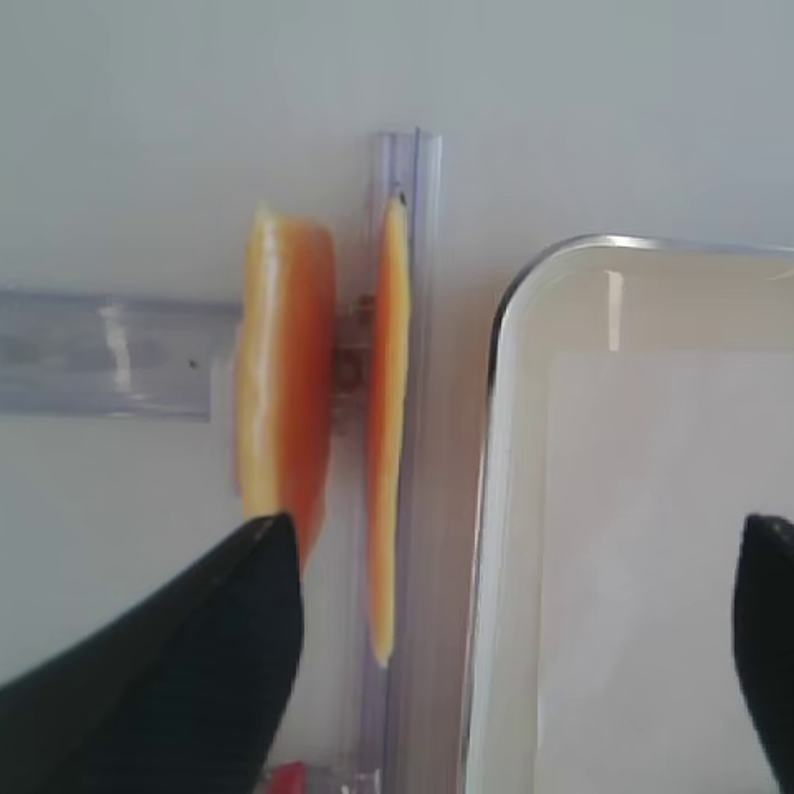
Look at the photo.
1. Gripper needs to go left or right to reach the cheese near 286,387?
left
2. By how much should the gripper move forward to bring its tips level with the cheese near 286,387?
3.4 centimetres
